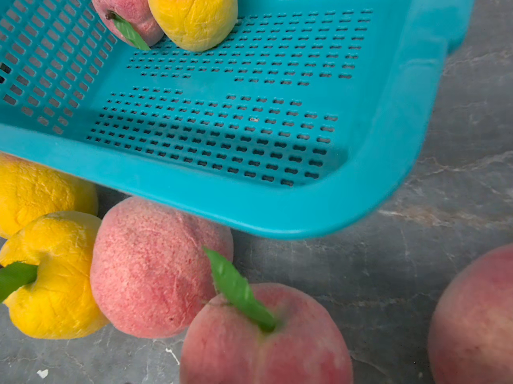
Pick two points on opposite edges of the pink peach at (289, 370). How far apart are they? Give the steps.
Actual size ≈ 6.3 cm
Opposite edges: (180, 370), (351, 370)
Size in pixels = 351 - 180 = 171 px
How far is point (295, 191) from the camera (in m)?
0.071
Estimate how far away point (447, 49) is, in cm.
7.2
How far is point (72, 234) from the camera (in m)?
0.162
